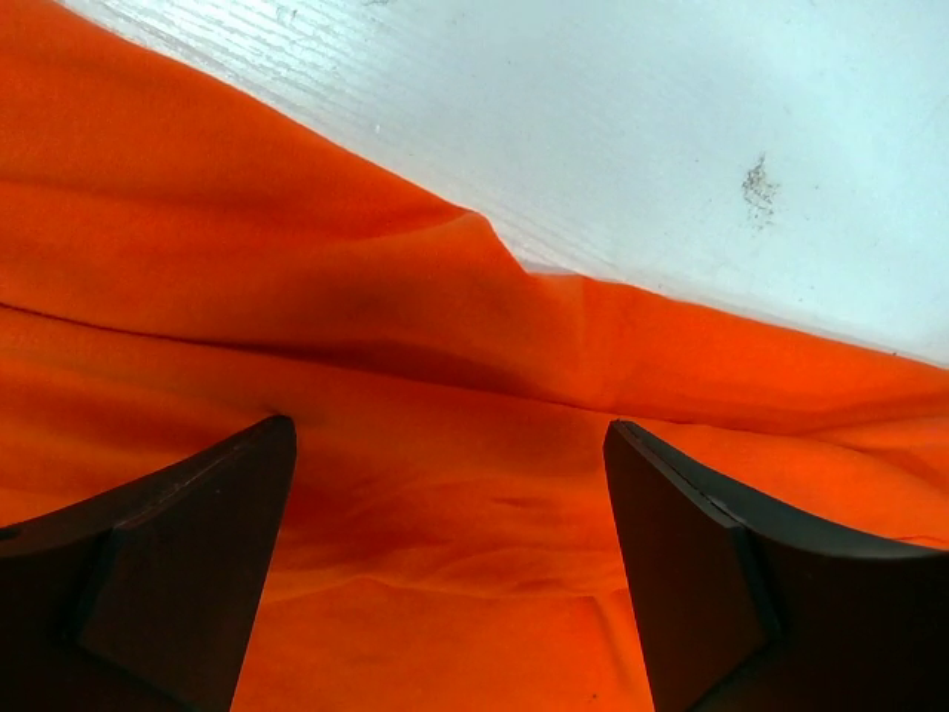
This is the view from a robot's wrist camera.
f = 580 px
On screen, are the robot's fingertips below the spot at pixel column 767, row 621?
no

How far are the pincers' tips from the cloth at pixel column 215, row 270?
~6.8 cm

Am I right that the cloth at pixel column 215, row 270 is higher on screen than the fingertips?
yes

